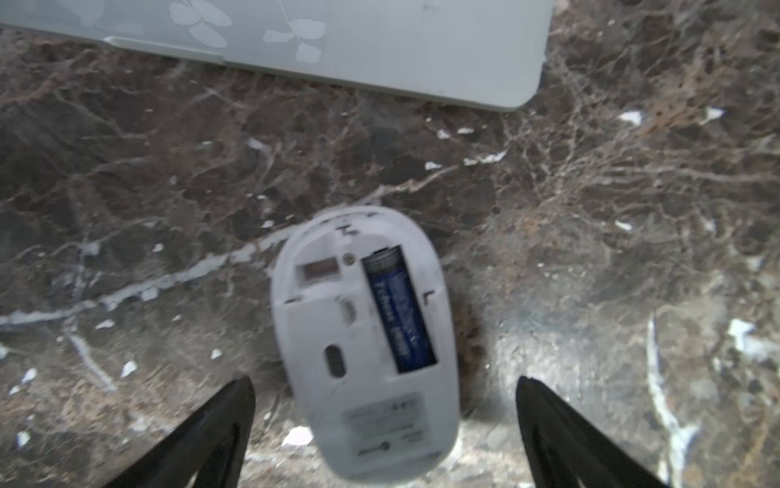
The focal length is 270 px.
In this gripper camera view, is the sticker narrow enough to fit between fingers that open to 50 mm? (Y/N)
Y.

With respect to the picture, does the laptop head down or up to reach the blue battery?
down

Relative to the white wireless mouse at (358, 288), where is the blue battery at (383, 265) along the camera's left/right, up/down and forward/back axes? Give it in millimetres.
8 to the right / 7 up / 1 forward

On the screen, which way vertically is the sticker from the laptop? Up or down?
down

